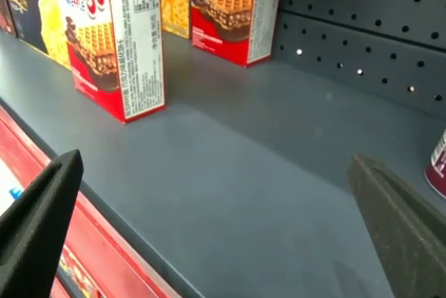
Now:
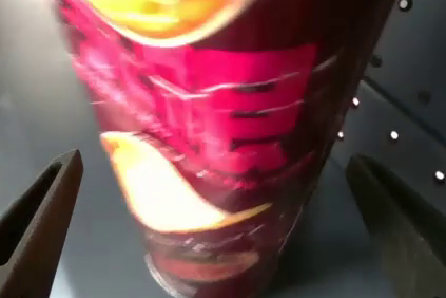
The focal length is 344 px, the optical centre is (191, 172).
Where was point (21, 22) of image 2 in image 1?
hidden
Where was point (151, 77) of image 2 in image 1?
out of view
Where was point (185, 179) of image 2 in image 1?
out of view
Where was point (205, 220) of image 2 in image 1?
out of view
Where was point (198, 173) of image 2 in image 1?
out of view
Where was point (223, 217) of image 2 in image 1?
out of view
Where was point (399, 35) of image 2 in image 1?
out of view
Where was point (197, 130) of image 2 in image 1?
out of view
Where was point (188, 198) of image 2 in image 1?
out of view
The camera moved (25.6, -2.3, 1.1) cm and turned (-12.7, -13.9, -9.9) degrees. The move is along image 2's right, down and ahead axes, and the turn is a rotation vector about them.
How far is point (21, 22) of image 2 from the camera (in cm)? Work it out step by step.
Match in image 1: hidden, so can't triangulate
Depth: about 33.1 cm
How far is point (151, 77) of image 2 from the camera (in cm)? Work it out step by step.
Match in image 1: out of view, so can't triangulate
Depth: about 6.2 cm
